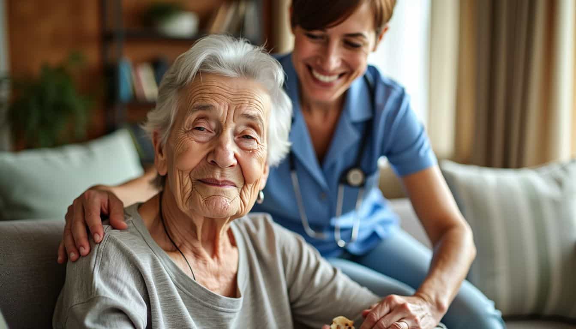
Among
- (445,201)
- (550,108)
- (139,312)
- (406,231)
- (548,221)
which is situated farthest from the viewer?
(550,108)

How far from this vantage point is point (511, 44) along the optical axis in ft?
13.3

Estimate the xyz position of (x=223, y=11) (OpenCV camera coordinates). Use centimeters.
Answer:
(-58, -137, 481)

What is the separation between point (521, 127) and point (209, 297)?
3.44 m

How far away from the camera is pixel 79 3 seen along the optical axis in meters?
4.57

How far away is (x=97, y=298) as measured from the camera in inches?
39.5

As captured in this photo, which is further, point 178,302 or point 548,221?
point 548,221

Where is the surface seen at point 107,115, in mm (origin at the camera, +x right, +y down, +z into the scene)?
(-1613, -435, 4797)

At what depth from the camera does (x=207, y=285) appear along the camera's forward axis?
1253 millimetres

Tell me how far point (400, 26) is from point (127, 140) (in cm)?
298

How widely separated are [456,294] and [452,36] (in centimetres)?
342

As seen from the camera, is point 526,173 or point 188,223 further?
point 526,173

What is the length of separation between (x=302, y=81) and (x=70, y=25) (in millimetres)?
3586

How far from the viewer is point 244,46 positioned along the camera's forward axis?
129 cm

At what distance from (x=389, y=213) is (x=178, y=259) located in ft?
3.55

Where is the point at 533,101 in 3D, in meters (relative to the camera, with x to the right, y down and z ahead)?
(1.76, -0.45, 3.84)

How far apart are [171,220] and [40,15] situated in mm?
3938

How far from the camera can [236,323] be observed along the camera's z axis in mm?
1271

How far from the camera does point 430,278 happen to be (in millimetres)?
1506

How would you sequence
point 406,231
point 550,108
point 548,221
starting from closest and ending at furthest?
point 548,221 → point 406,231 → point 550,108

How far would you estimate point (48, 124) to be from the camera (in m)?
4.05

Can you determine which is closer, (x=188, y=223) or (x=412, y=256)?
(x=188, y=223)

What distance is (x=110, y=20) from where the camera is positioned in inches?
185
